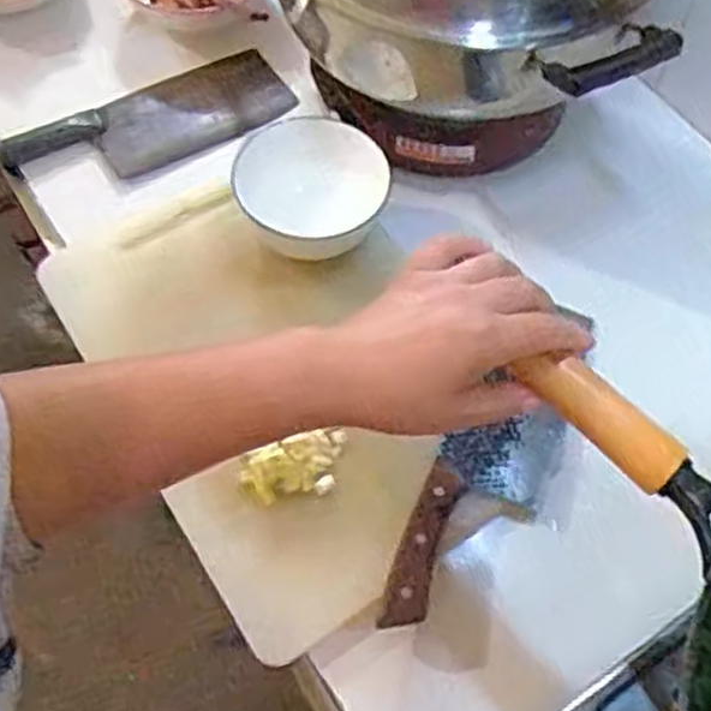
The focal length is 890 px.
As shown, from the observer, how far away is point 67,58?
0.936m

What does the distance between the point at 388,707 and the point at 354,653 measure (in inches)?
1.65

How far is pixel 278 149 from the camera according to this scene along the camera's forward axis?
31.28 inches

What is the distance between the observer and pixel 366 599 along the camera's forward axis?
0.655m

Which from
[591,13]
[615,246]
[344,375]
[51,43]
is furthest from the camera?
[51,43]

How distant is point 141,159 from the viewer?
849mm

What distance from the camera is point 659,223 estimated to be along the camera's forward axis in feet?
2.664

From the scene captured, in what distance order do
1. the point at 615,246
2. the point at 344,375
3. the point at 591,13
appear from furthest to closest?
the point at 615,246
the point at 591,13
the point at 344,375

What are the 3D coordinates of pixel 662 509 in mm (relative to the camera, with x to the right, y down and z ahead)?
(235, 116, 687)

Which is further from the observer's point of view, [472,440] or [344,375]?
[472,440]

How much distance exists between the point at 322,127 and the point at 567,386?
410 millimetres

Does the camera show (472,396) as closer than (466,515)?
Yes

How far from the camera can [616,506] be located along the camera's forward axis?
0.690m

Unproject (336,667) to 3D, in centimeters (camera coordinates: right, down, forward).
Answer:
(-1.2, 21.7, 65.1)

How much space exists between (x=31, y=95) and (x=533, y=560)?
701 millimetres

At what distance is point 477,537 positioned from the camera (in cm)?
68.7

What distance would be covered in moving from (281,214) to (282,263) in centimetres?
6.5

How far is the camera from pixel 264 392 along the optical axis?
447 millimetres

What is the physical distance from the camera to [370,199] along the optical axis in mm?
772

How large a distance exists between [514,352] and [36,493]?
0.245m

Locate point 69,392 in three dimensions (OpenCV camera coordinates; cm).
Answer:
(-13.9, 1.7, 43.8)

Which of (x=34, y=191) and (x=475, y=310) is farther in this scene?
(x=34, y=191)

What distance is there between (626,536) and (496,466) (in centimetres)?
11.3
